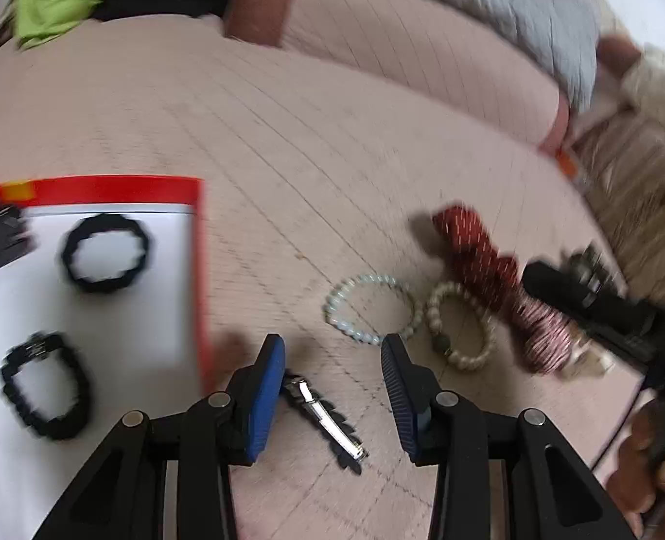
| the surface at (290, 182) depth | 214 mm. |
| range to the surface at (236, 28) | 345 mm. |
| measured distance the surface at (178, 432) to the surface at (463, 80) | 617 mm. |
